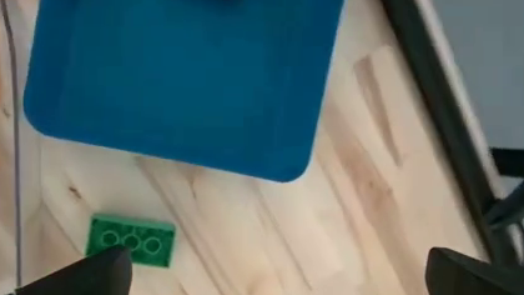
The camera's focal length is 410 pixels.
Operator: Poking the big blue tray located at (177, 74) so it moves toward the image's vertical centre line: left or right side?
Robot: Left.
Operator: If every pixel's y were replaced by height minus y, which side would the big blue tray located at (177, 74) land on, right or left?
Robot: Left.
